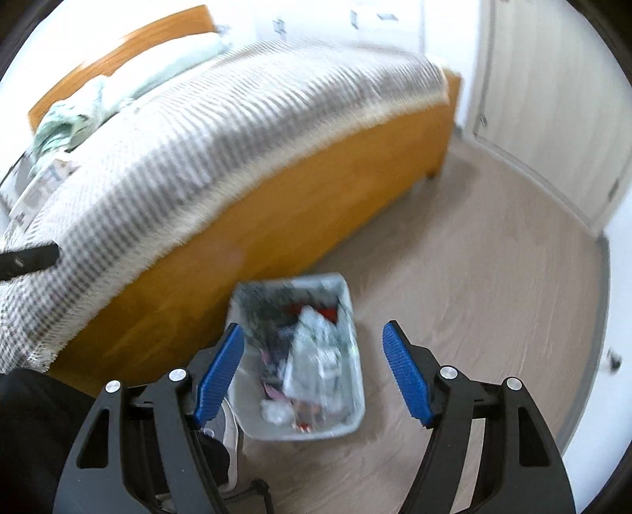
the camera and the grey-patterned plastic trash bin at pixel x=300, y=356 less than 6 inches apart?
No
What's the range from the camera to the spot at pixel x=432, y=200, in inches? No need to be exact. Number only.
30
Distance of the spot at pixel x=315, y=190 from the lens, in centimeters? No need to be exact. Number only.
42
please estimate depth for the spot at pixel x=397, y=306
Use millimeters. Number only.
575
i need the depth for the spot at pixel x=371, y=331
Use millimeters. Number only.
550
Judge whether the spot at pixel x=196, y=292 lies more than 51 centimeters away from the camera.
No
